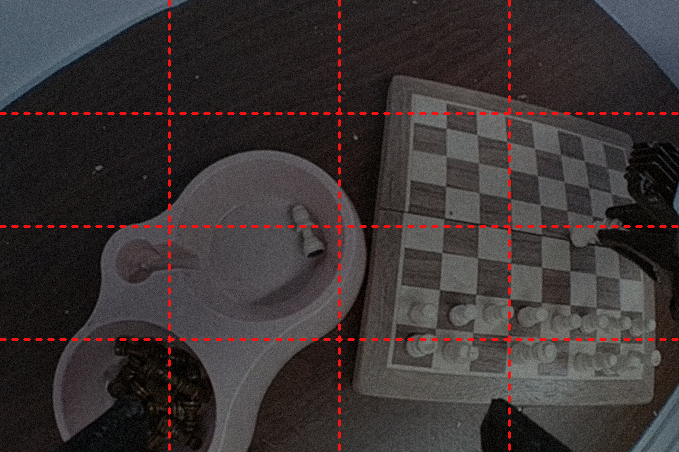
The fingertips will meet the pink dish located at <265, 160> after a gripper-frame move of 39 millimeters left, 2 millimeters up and 233 millimeters forward.
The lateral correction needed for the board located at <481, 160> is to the right.
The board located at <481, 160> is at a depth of 333 millimeters.
